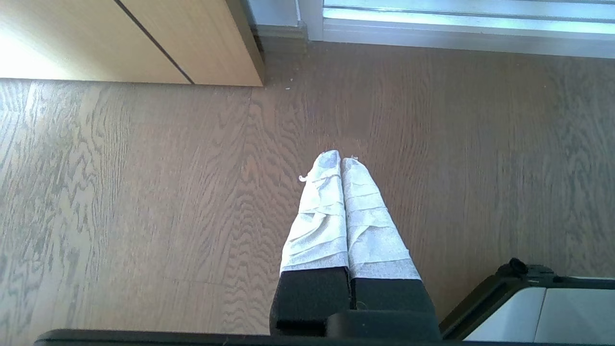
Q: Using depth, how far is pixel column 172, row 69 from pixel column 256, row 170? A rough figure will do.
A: 10 inches
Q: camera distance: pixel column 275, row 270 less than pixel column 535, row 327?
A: no
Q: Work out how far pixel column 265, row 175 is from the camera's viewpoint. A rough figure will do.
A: 26 inches
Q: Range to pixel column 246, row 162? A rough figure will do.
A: 26 inches
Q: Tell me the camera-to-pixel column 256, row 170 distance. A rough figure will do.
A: 26 inches
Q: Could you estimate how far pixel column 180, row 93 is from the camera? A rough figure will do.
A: 28 inches
